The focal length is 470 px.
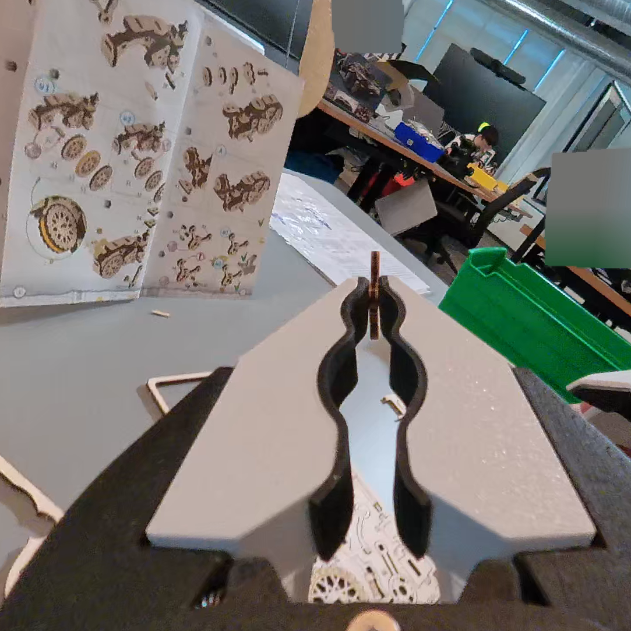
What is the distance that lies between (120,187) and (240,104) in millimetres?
97

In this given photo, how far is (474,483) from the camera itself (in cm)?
6.8

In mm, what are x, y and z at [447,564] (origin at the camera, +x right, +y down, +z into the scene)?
(21, 39, 70)

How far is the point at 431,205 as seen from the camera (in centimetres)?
309.0

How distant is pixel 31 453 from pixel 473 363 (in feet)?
0.583

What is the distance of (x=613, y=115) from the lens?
1.135 meters

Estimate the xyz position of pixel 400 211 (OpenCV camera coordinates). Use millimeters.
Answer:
(627, -732, 3237)

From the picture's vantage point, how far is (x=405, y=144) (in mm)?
3009

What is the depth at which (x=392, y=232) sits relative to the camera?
323.3 cm

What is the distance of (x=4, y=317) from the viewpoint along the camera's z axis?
0.245 m

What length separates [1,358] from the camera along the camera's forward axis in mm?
225

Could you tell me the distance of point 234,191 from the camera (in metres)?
0.328

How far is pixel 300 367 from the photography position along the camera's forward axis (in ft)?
0.315

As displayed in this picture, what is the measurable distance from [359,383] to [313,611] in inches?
11.97

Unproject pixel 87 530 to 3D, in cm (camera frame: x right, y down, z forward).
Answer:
(-3.0, 3.0, 7.0)
